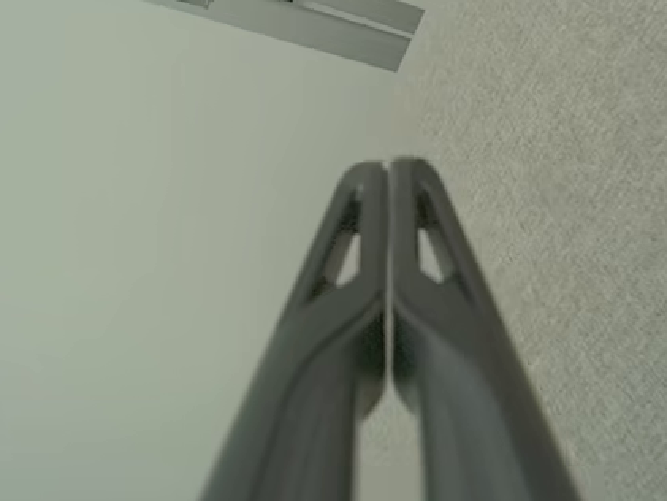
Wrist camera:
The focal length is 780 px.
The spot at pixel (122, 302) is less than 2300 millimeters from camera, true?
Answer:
Yep.
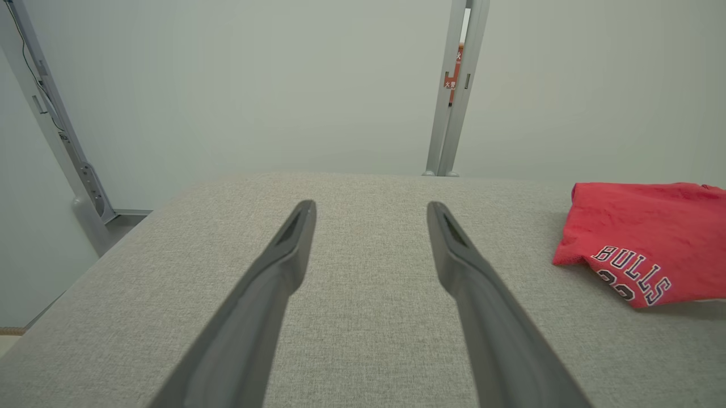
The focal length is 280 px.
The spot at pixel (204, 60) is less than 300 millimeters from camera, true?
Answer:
Nope.
